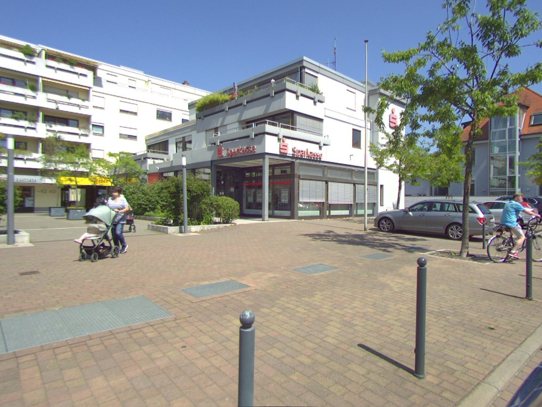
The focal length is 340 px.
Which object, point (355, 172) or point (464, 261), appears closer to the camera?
point (464, 261)

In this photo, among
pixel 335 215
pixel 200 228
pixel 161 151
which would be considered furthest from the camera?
pixel 161 151

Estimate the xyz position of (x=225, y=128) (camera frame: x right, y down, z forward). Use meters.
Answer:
(-3.22, -5.06, 23.71)

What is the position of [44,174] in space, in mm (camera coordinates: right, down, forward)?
(-17894, -2189, 26934)

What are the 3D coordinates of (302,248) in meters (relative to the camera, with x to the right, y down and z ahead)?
(0.89, 1.22, 9.45)

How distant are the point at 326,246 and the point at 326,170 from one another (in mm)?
11674

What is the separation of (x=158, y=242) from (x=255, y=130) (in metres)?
9.52

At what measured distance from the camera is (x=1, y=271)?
6.00 metres

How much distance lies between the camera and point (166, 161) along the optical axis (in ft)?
85.0

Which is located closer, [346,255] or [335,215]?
[346,255]

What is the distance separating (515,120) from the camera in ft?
107

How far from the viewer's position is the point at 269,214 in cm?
2079

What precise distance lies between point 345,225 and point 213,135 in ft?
42.1

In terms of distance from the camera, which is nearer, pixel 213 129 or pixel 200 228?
pixel 200 228

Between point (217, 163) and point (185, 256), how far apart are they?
1361 centimetres

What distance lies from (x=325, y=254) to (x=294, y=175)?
11.0 meters

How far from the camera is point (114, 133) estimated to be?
3656cm

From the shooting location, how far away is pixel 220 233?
12955 millimetres

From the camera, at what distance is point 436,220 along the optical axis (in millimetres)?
13028

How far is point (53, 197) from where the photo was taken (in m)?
32.9

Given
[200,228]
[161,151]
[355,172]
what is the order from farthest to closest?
[161,151]
[355,172]
[200,228]

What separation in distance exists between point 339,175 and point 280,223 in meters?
7.38

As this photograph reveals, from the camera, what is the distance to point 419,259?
8.19 meters
